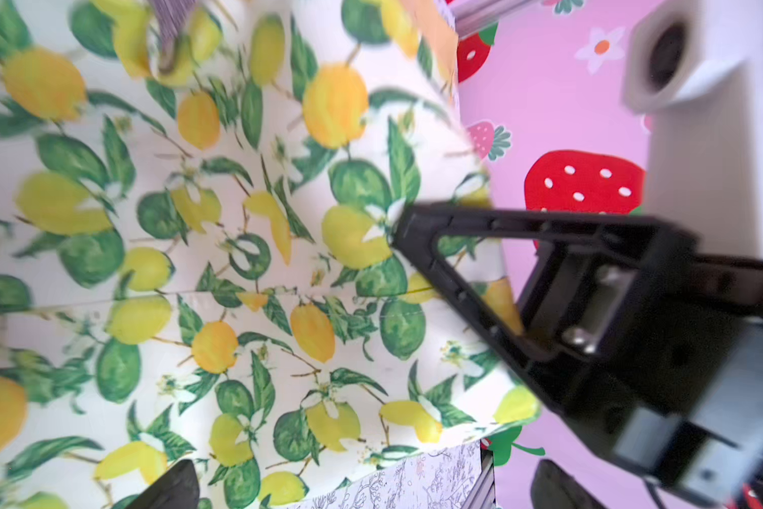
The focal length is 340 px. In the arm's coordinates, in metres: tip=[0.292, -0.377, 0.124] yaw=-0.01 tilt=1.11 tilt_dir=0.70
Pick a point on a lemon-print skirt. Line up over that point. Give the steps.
Lemon-print skirt: at (190, 258)
Spot straight below the gripper: (168, 419)
Gap right in the image ≈ 0.003 m
Gap up in the image ≈ 0.069 m
Image right, in the arm's axes = (cos(yaw), sin(yaw)) = (cos(-0.01), sin(-0.01)) = (1.000, -0.010)
Image up, in the arm's axes = (-sin(yaw), cos(yaw)) = (0.010, 1.000)
Move = gap right · image right + gap up · image up = 0.003 · (1.000, -0.010) + 0.069 · (0.010, 1.000) = (0.004, 0.069) m
New position = tip + move = (0.292, -0.377) + (0.004, 0.069) = (0.296, -0.308) m
Length of the move = √(0.004² + 0.069²) = 0.069 m
Lined up before moving (within 0.02 m)? 0.069 ≥ 0.02, so no
